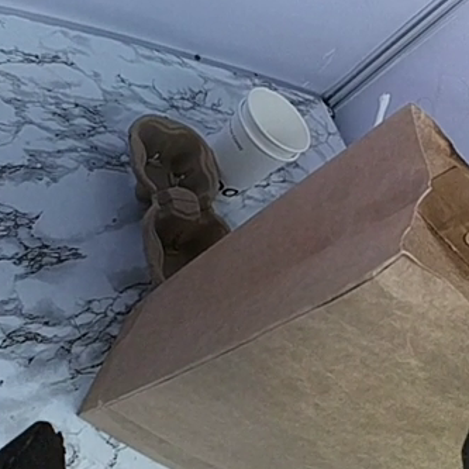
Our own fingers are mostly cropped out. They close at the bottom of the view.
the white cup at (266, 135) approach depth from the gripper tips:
405 mm
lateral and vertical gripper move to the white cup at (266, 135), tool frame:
Right 6 mm, down 50 mm
